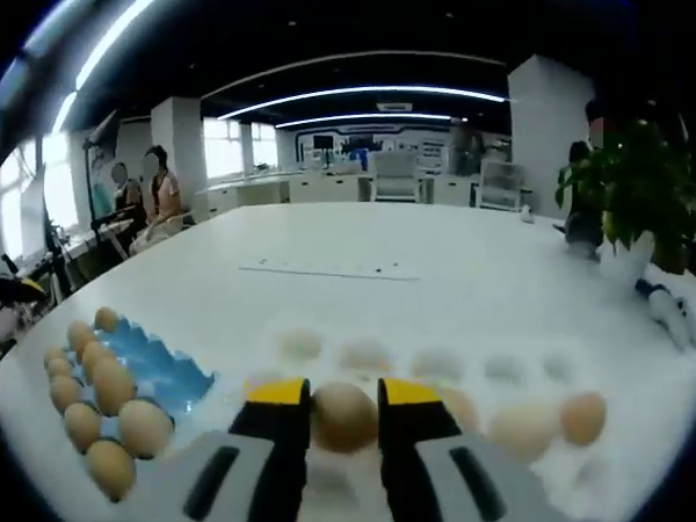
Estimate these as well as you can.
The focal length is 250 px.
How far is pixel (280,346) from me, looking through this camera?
Roughly 0.184 meters

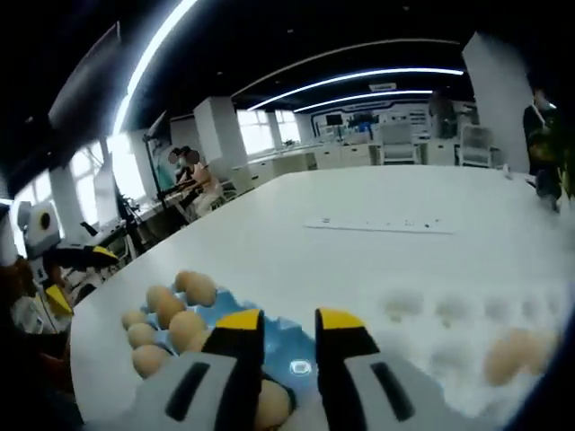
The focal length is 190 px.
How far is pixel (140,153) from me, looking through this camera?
Roughly 3.085 meters

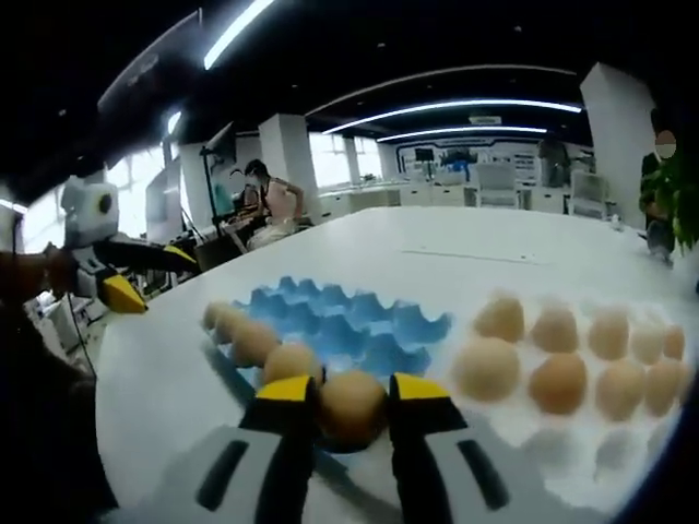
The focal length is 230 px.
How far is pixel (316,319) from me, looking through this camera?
Roughly 0.214 meters

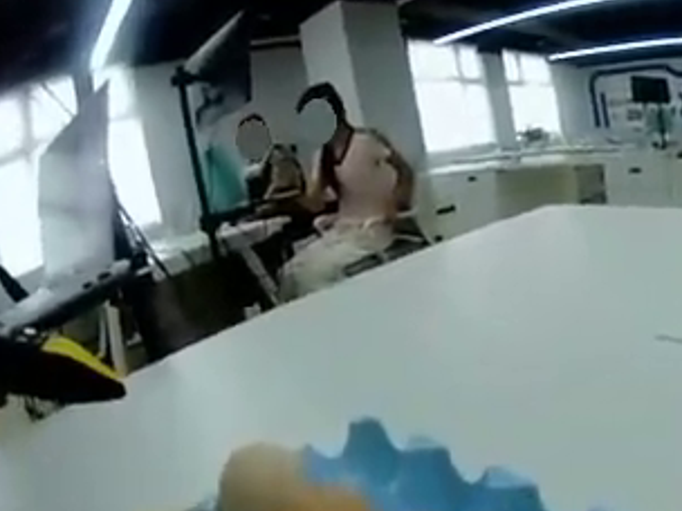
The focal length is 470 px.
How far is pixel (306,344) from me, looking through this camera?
Roughly 0.462 meters

